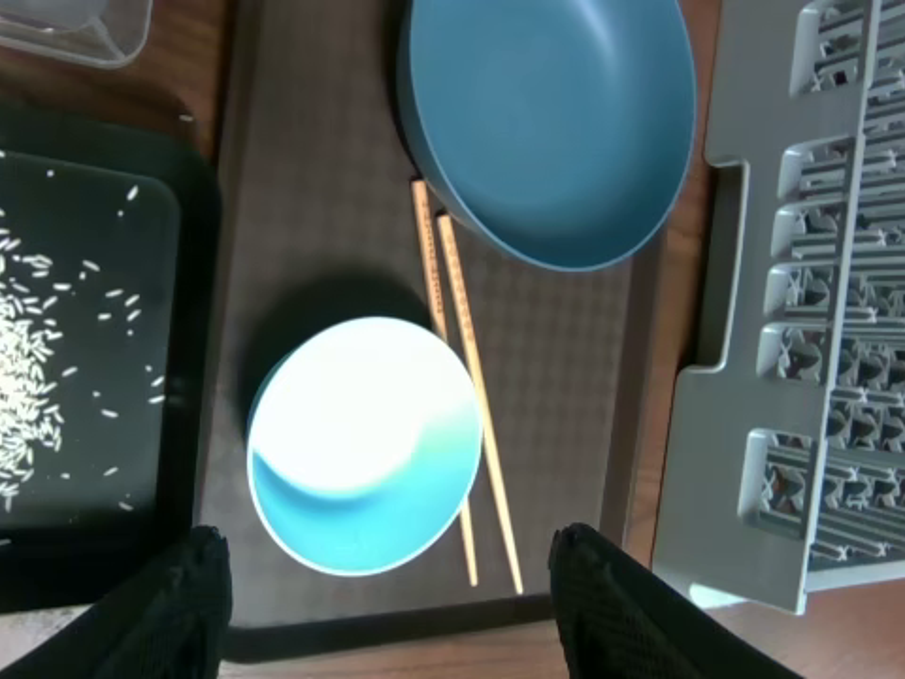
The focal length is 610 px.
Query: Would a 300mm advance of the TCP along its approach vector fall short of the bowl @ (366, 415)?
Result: No.
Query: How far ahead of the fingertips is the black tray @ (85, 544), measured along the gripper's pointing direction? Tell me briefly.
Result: Around 132mm to go.
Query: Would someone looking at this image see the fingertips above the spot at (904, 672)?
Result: Yes.
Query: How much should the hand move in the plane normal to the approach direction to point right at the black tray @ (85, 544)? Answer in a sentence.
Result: Go 133mm to the left and 129mm down.
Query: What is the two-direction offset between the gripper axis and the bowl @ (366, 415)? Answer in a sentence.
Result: Move 9mm to the left and 108mm down.
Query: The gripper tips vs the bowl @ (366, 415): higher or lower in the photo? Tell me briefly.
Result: The gripper tips are lower in the photo.
